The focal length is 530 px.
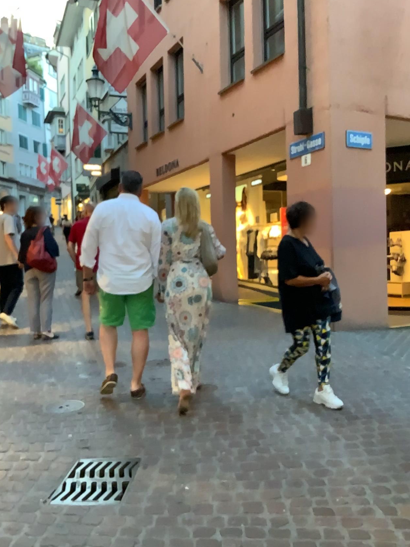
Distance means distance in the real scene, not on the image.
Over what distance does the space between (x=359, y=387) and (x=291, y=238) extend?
130 cm

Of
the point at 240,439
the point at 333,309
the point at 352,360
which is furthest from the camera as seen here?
the point at 352,360

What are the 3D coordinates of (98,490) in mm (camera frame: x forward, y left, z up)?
(2628, 532, -1080)

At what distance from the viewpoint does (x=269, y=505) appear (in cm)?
246

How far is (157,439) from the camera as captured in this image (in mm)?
3286

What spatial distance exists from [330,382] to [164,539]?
2346mm

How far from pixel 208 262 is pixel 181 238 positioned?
0.93 feet

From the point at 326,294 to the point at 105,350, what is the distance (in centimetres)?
175

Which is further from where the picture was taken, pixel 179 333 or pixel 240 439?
pixel 179 333

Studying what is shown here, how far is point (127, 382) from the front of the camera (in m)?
4.12

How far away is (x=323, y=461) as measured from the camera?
2909mm

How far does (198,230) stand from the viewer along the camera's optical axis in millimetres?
4061

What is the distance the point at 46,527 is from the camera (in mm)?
2322

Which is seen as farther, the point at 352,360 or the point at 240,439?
the point at 352,360

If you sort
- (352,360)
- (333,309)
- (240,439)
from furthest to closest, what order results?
(352,360) > (333,309) > (240,439)

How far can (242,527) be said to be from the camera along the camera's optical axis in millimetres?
2288

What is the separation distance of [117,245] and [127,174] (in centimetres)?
59

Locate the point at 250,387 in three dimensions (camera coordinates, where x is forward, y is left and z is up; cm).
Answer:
(422, -36, -91)

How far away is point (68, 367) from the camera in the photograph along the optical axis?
485 centimetres

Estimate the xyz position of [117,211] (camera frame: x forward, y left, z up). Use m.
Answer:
(3.99, 0.66, 0.47)

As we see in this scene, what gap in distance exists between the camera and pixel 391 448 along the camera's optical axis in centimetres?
303

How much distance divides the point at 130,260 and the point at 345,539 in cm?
245
